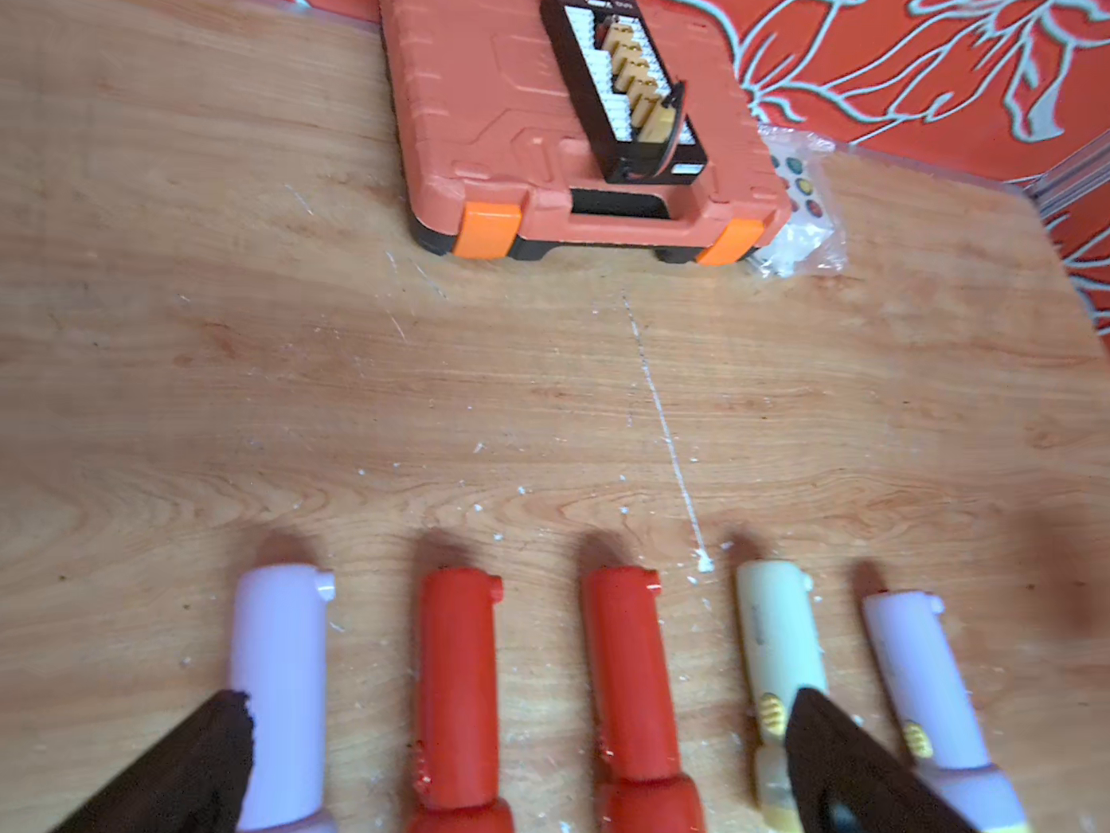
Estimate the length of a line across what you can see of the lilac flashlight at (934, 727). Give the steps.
True size ≈ 4.3 cm
Edges: (904, 739), (975, 711)
Size in the image = √((975 - 904)² + (739 - 711)²) = 76 px
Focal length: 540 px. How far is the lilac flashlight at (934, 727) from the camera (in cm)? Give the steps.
Distance from the camera = focal length · true size / size in the image = 540 · 4.3 / 76 = 30.6 cm
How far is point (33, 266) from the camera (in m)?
0.265
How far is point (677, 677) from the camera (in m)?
0.292
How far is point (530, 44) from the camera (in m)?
0.351
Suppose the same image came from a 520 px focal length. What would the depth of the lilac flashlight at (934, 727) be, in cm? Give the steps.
Distance from the camera = focal length · true size / size in the image = 520 · 4.3 / 76 = 29.4 cm
